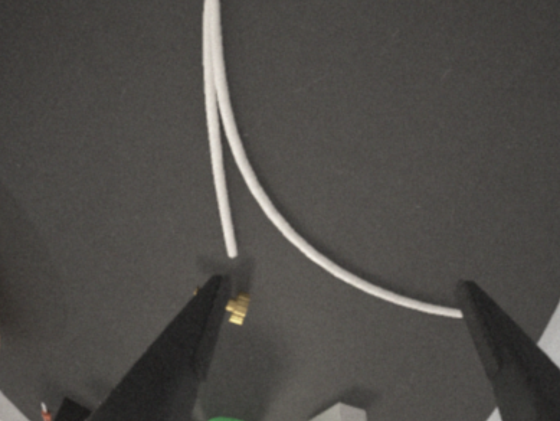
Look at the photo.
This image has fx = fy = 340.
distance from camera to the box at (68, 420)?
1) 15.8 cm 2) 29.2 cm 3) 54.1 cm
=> 2)
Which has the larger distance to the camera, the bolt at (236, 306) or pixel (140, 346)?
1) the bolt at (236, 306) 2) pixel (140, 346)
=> 2)
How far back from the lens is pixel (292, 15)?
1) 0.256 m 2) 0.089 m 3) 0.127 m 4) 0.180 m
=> 3)
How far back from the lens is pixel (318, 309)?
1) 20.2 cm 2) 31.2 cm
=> 1)
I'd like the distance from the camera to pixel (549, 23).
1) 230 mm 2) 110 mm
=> 2)
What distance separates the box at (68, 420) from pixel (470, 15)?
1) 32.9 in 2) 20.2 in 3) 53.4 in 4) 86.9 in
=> 2)
